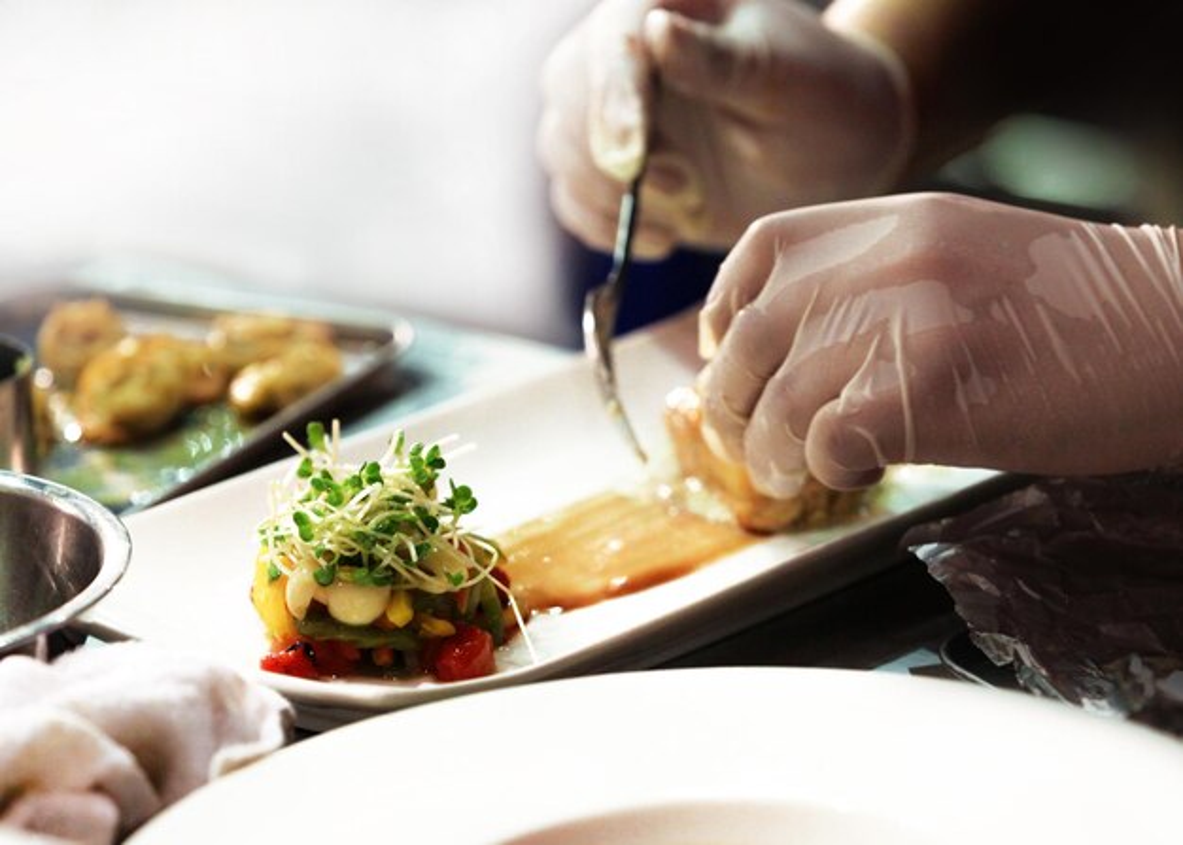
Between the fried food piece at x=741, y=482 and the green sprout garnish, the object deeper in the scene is the fried food piece.
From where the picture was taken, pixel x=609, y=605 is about 823 mm away.
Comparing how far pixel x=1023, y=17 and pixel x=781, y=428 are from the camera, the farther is pixel x=1023, y=17.
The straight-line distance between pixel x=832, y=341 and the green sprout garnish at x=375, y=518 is 151 mm.
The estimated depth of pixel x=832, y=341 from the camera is 791 mm.
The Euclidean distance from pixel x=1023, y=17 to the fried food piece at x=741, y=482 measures 343 mm.
